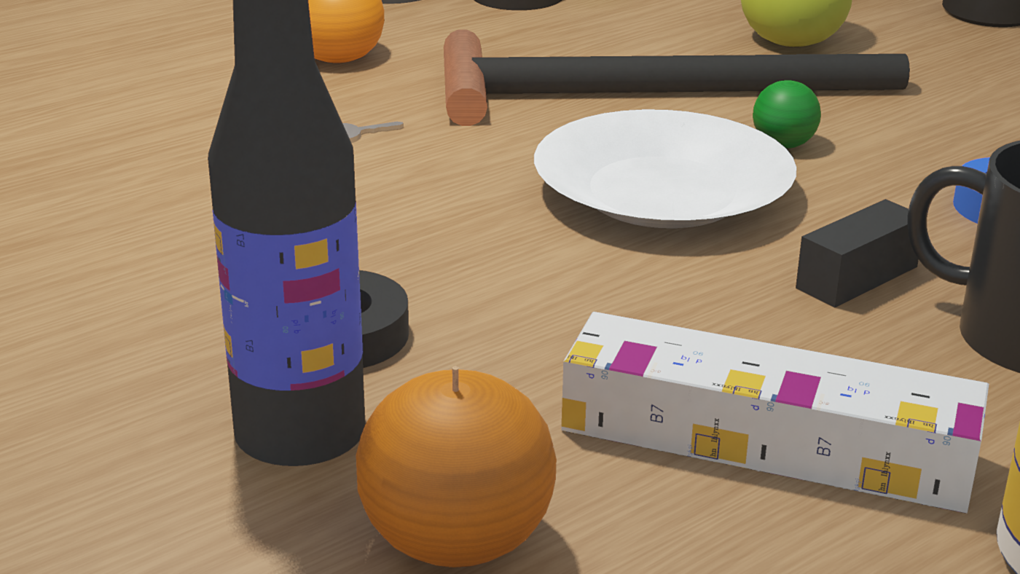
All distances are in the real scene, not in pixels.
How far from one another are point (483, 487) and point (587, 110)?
0.496 meters

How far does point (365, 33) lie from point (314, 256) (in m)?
0.473

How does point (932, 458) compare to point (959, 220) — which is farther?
point (959, 220)

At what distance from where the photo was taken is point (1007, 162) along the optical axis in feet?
2.515

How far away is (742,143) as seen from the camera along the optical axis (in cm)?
94.8

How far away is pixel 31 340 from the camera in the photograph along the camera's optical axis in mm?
768

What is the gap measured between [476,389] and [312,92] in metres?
0.135

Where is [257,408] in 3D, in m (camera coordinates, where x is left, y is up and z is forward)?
(0.110, -0.053, 0.667)

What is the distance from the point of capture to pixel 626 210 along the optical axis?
35.12 inches

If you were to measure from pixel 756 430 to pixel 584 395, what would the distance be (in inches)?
3.07

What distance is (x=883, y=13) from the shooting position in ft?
3.957

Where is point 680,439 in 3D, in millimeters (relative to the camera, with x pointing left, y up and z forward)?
(-76, -68, 684)

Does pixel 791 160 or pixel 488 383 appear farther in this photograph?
pixel 791 160

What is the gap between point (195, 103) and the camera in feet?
3.390

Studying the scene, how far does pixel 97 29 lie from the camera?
1156 millimetres

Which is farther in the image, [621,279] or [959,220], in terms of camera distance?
[959,220]

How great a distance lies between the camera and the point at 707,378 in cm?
67.2

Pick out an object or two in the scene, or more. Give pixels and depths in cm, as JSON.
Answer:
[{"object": "ball", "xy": [787, 113], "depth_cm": 95.2}, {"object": "hammer", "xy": [650, 73], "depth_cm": 104.1}]
